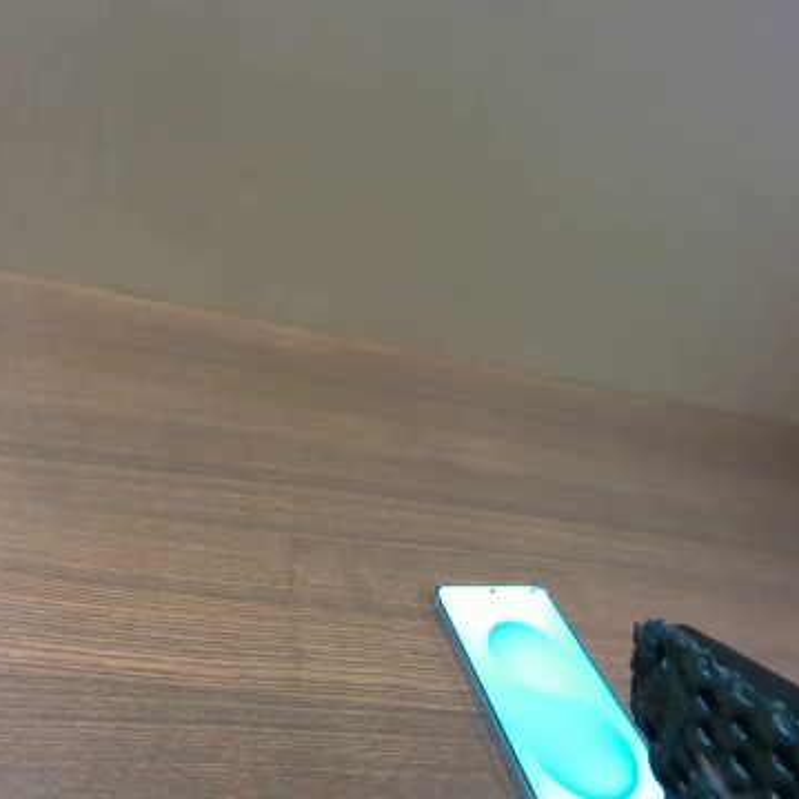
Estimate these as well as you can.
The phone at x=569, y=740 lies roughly 27 centimetres from the fingertips.
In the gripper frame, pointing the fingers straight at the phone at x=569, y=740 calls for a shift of 11 centimetres right and 20 centimetres down.
